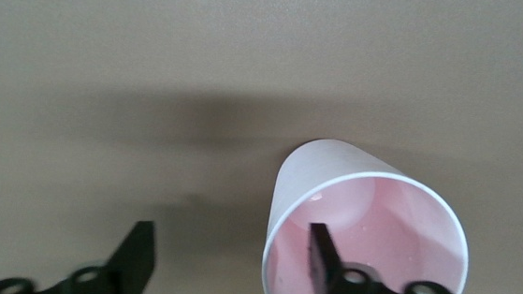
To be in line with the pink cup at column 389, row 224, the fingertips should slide 8.2 cm right.
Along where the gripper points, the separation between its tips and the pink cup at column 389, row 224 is 2.7 cm.
